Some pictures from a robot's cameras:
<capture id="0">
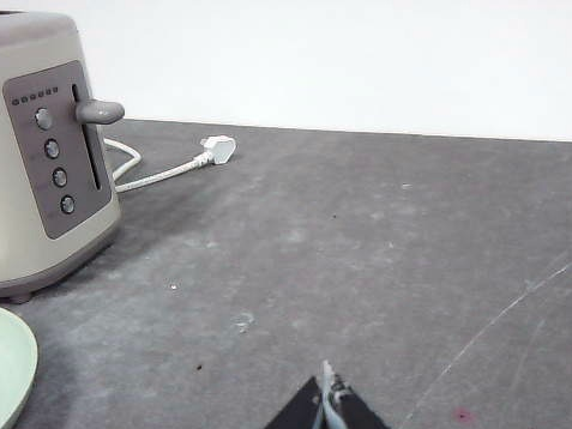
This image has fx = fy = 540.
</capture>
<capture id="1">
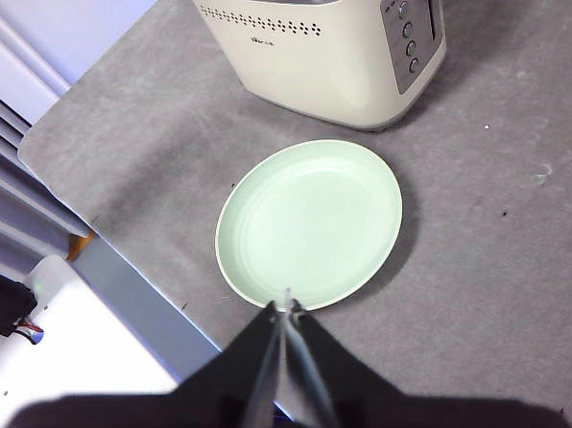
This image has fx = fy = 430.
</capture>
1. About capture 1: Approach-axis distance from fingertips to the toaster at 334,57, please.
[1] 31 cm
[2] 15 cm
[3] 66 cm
1
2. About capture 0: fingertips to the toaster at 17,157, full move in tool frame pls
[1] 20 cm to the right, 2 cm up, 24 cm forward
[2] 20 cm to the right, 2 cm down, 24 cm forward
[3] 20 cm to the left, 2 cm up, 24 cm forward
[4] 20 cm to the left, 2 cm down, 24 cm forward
3
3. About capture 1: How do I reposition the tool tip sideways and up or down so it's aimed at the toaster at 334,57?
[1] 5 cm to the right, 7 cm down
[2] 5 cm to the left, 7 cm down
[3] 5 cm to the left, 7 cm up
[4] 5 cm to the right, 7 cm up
4
